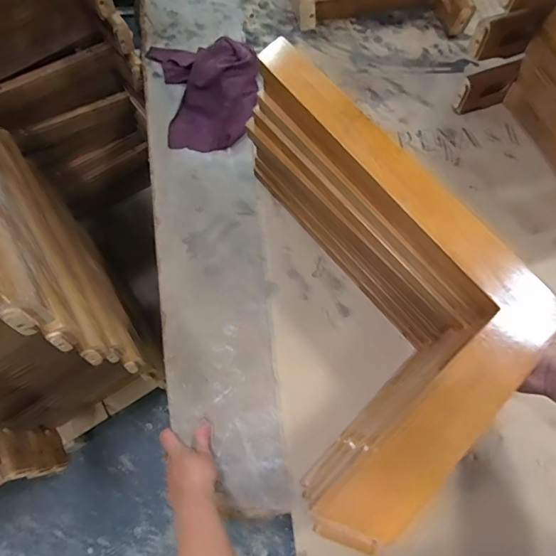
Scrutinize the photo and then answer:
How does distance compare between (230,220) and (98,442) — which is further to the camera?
(98,442)

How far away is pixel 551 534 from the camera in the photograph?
0.561 m

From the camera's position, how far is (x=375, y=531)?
1.163ft

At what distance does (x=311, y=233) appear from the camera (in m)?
0.680

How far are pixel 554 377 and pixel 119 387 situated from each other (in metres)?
0.927

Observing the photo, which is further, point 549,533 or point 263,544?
point 263,544

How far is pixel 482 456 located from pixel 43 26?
42.16 inches

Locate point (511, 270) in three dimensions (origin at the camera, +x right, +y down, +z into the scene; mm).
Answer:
(233, -7, 417)

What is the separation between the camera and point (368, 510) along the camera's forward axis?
0.361m

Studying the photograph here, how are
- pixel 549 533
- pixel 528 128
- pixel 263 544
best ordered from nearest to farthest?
pixel 549 533 → pixel 528 128 → pixel 263 544

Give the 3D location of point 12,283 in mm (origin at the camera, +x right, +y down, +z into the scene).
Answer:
(-214, 4, 337)

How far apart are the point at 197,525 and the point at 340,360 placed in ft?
0.937

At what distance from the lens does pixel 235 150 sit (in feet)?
2.484

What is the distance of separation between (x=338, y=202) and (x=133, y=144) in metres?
0.794

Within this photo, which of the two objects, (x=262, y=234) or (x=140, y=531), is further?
(x=140, y=531)

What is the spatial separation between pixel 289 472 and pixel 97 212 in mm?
954

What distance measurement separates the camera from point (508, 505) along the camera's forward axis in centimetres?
57.1

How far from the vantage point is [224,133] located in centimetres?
75.7

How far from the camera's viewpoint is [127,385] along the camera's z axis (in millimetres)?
1088

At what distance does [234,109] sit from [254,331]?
1.345ft

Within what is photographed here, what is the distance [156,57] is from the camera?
829 mm

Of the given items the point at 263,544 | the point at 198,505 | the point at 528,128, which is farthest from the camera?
the point at 263,544

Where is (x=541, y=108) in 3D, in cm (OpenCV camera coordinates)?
(44.9, -28.9, 71.1)
